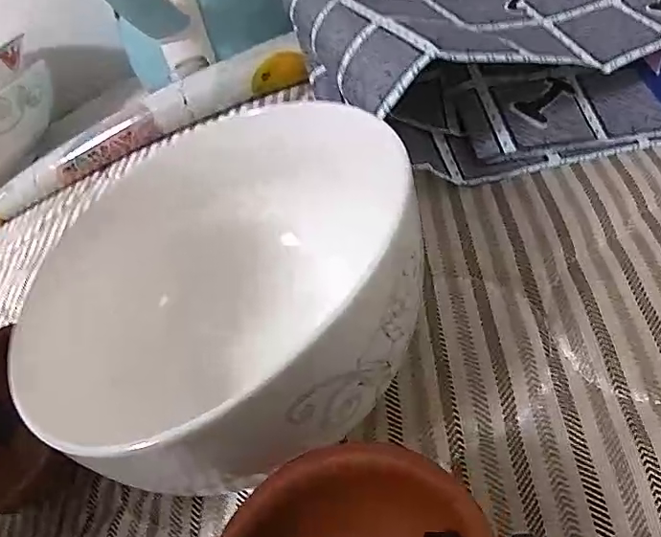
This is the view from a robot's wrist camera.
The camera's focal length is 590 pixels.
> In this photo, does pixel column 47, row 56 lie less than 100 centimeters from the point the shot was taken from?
Yes
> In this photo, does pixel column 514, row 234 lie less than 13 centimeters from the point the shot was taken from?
No
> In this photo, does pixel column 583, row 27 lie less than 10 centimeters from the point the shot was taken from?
No
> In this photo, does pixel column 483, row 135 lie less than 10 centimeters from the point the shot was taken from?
No
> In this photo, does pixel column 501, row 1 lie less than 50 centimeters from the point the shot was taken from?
Yes
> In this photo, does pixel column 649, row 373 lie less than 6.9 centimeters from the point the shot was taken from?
No
